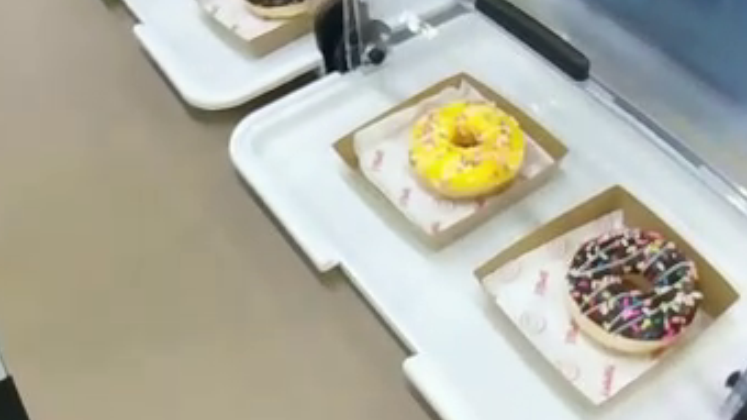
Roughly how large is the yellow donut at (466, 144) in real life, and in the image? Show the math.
True size: about 8.9 cm
Edges: (411, 151), (523, 151)
Apparent size = 523 - 411 = 112 px
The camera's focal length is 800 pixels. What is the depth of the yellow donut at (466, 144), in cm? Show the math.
Distance = focal length * true size / apparent size = 800 * 8.9 / 112 = 63.6 cm
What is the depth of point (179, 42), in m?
0.786
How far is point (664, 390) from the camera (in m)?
0.505
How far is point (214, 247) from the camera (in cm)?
62.6
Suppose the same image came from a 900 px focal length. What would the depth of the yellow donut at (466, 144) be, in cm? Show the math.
Distance = focal length * true size / apparent size = 900 * 8.9 / 112 = 71.5 cm
